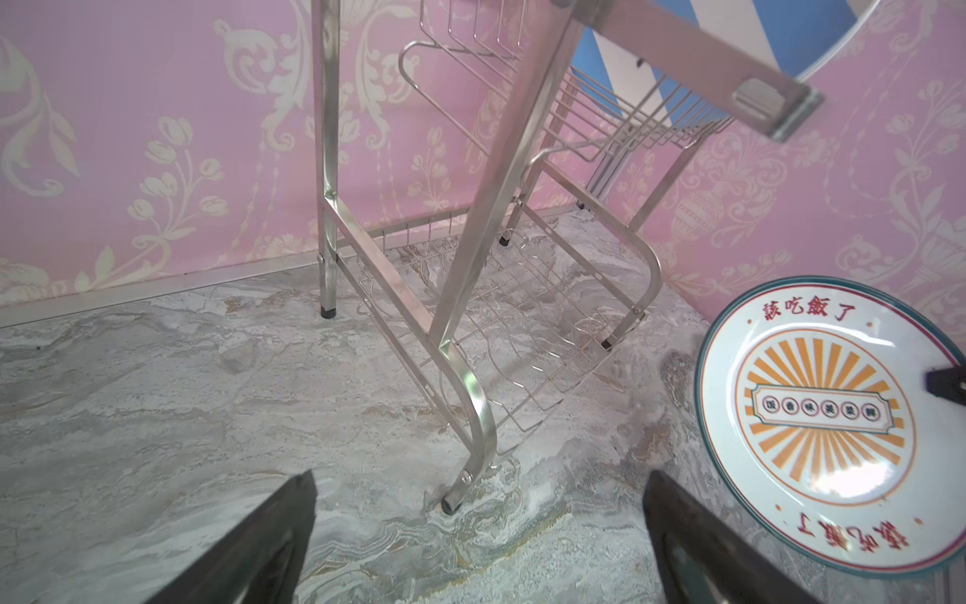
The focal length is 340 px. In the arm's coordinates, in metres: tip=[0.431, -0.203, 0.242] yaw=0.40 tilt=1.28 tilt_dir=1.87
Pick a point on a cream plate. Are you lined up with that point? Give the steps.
Cream plate: at (836, 447)
Spot straight below the gripper: (375, 601)
Error right in the picture ≈ 0.314 m
Error up in the picture ≈ 0.076 m
Picture right, in the arm's axes = (cos(yaw), sin(yaw)) = (cos(0.40), sin(0.40)) = (0.921, 0.389)
Picture up, in the arm's axes = (-sin(yaw), cos(yaw)) = (-0.389, 0.921)
Move = error right × picture right + error up × picture up = 0.314 × (0.921, 0.389) + 0.076 × (-0.389, 0.921) = (0.260, 0.192) m
New position = tip + move = (0.431, -0.203) + (0.260, 0.192) = (0.691, -0.011) m
Distance to move = √(0.260² + 0.192²) = 0.323 m
Lined up (within 0.02 m)? 0.323 ≥ 0.02, so no
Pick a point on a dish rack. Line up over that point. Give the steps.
Dish rack: at (498, 332)
Spot straight below the gripper: (375, 601)
Error right in the picture ≈ 0.107 m
Error up in the picture ≈ 0.258 m
Picture right, in the arm's axes = (cos(yaw), sin(yaw)) = (cos(0.40), sin(0.40)) = (0.921, 0.389)
Picture up, in the arm's axes = (-sin(yaw), cos(yaw)) = (-0.389, 0.921)
Move = error right × picture right + error up × picture up = 0.107 × (0.921, 0.389) + 0.258 × (-0.389, 0.921) = (-0.002, 0.279) m
New position = tip + move = (0.431, -0.203) + (-0.002, 0.279) = (0.429, 0.076) m
Distance to move = √((-0.002)² + 0.279²) = 0.279 m
Already lined up (within 0.02 m)? 0.279 ≥ 0.02, so no
